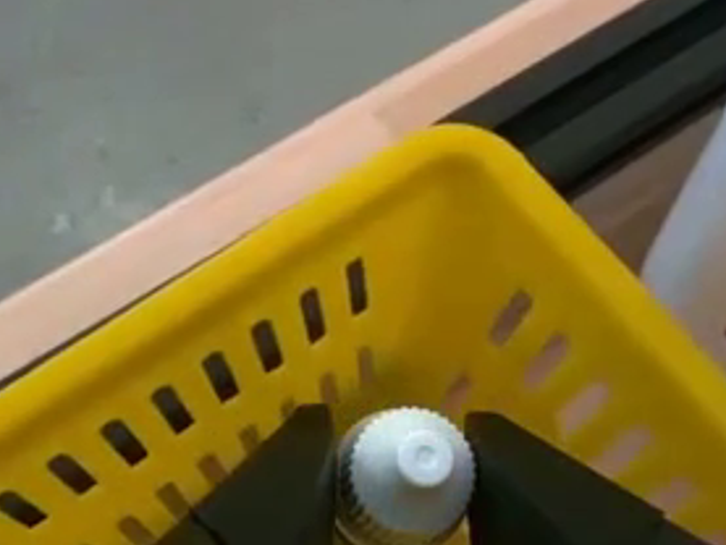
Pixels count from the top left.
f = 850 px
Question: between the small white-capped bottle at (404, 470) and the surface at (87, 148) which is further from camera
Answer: surface at (87, 148)

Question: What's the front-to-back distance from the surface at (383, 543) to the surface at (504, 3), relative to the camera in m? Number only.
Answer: 1.157

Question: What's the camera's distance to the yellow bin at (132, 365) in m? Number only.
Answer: 0.093

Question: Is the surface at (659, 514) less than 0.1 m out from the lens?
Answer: Yes.

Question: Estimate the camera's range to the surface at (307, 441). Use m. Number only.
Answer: 0.094

